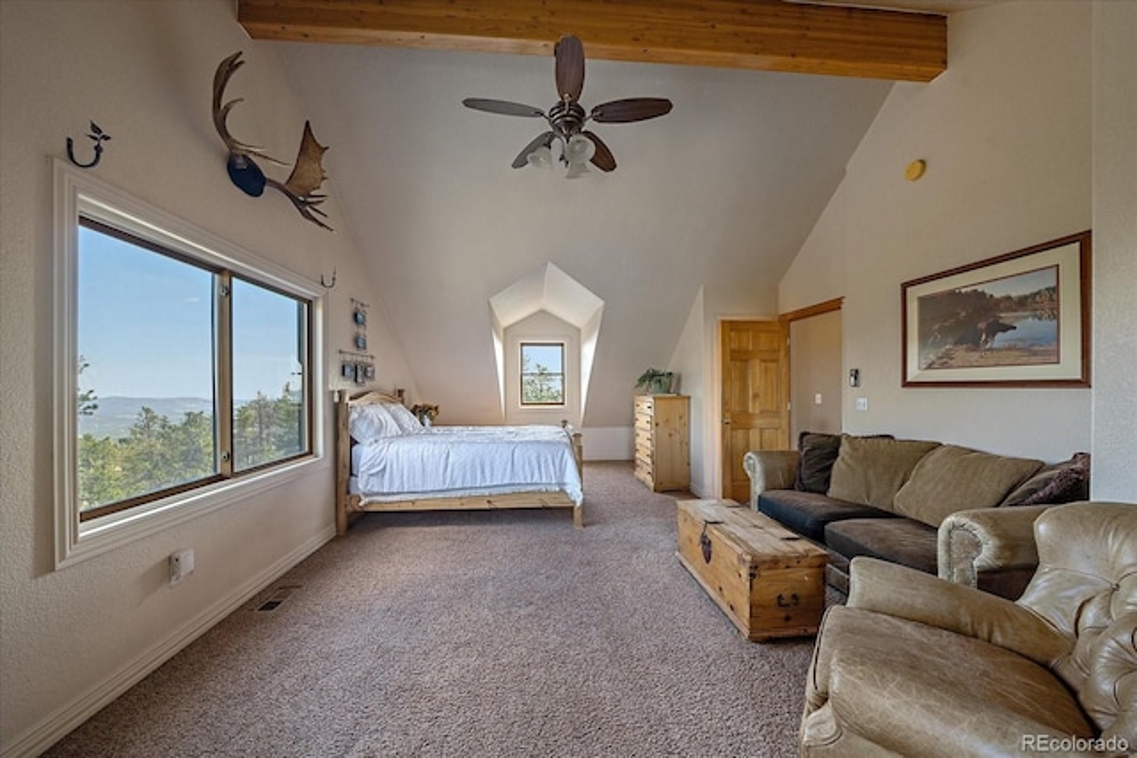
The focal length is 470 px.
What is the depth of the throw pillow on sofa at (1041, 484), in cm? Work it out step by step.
Endpoints: (1001, 504), (1089, 489)
Physical span ≈ 39.5 cm
Apparent span = sqrt((1089 - 1001)^2 + (504 - 489)^2) = 89 px
Distance = focal length * physical span / apparent span = 470 * 39.5 / 89 = 208.6 cm
